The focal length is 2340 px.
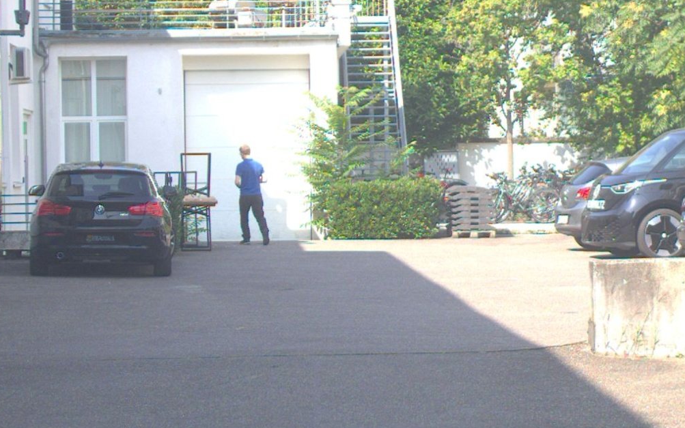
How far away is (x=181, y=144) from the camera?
4477cm

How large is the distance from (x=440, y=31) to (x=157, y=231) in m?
27.9

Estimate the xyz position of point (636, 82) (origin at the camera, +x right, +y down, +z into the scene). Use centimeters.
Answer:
(651, -289, 5172)

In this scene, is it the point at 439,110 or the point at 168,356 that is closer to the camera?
the point at 168,356

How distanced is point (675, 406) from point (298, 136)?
32108mm

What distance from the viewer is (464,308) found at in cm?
2316

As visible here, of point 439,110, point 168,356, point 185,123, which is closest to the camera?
point 168,356

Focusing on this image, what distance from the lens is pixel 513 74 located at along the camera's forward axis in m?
50.9

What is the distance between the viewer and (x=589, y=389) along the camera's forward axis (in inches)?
575

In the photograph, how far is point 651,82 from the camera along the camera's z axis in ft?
169

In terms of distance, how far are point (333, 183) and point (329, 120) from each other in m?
1.23

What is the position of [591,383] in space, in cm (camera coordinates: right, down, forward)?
(159, 107, 1494)

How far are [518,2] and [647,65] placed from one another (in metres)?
3.12

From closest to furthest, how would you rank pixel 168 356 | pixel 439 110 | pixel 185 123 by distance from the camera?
1. pixel 168 356
2. pixel 185 123
3. pixel 439 110

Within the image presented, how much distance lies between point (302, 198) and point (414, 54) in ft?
24.9

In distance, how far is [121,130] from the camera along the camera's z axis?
4513cm

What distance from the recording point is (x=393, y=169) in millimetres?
51114

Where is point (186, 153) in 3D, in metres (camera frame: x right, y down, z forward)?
(-2.99, -1.14, 44.75)

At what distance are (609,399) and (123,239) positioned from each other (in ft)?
50.1

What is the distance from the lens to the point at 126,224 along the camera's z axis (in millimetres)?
28615

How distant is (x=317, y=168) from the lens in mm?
45555

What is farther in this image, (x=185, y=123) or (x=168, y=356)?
(x=185, y=123)
